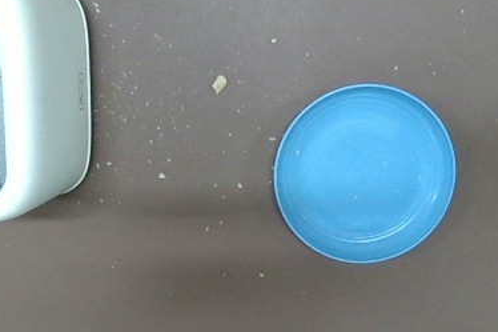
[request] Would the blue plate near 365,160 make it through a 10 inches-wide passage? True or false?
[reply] True.
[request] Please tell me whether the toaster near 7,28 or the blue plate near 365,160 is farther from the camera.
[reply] The blue plate.
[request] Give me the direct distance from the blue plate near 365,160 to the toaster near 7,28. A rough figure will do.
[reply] Roughly 38 centimeters.
